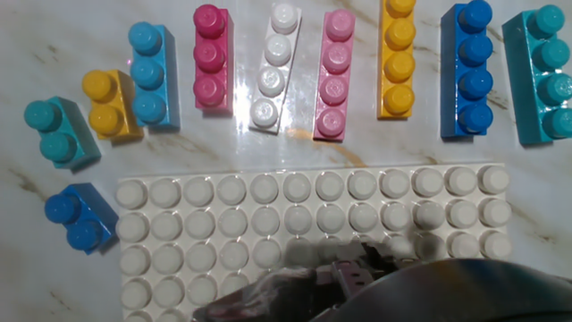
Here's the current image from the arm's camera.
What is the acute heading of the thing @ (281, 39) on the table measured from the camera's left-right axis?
About 78°
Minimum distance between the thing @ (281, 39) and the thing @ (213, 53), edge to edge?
About 1.9 centimeters
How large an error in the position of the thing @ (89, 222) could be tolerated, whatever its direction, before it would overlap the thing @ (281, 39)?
About 16.1 centimeters
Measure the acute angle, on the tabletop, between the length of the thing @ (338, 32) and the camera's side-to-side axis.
About 84°
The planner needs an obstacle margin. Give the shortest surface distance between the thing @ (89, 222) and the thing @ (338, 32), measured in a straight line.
About 21.3 centimeters
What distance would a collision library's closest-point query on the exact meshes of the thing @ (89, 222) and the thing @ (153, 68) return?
About 8.4 centimeters
